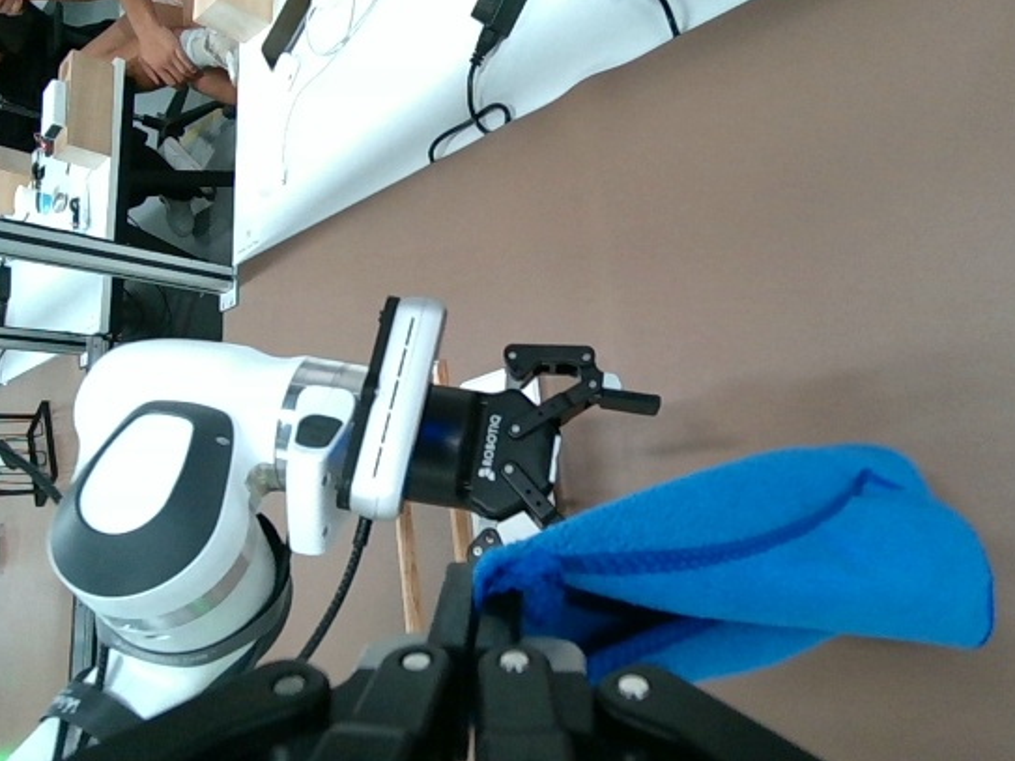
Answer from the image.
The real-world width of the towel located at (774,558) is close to 0.051 meters.
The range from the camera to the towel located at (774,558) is 0.175 meters.
